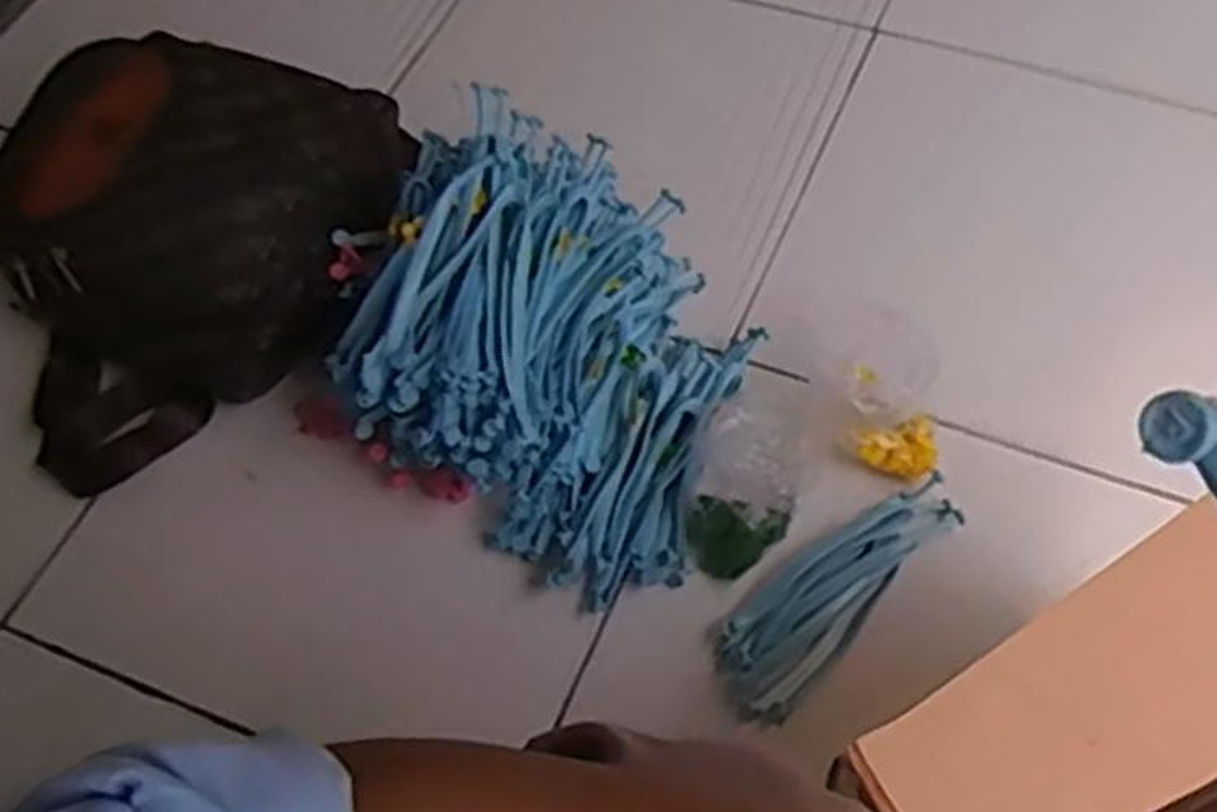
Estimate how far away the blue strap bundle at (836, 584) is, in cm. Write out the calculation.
Edges: (941, 478), (724, 696)
True size: about 21.3 cm
Size in pixels = sqrt((941 - 724)^2 + (696 - 478)^2) = 308 px
Focal length: about 1160 px
Depth = focal length * true size / size in pixels = 1160 * 21.3 / 308 = 80.2 cm
